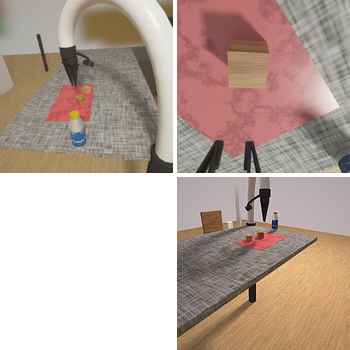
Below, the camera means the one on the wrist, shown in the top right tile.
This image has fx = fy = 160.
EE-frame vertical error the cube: 3 centimetres up
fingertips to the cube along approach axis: 7 centimetres
